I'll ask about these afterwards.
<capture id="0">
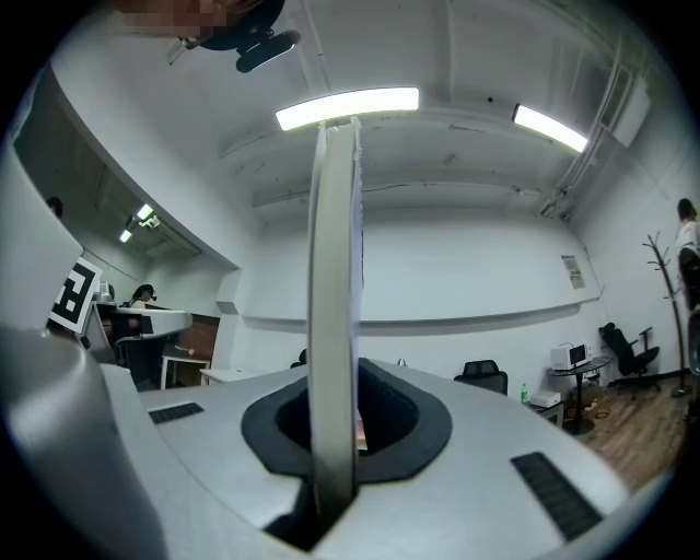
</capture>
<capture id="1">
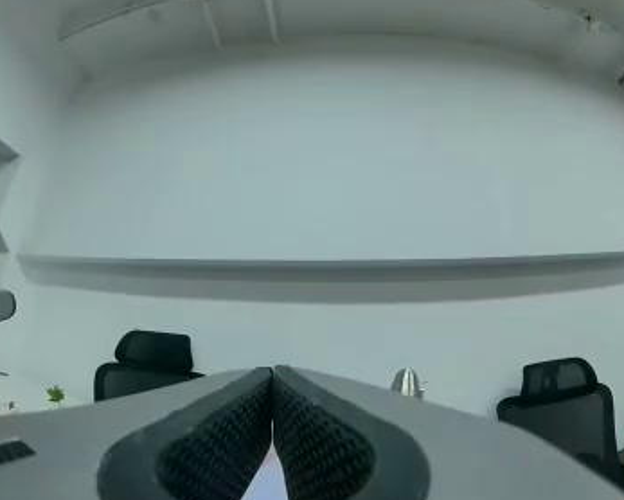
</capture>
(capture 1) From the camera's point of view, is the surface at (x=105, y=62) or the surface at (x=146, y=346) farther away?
The surface at (x=105, y=62).
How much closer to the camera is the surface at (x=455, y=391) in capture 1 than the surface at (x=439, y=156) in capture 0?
0.68 m.
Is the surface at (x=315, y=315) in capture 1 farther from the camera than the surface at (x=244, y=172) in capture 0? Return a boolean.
False
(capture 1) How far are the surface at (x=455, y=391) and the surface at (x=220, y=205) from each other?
1.35 m.
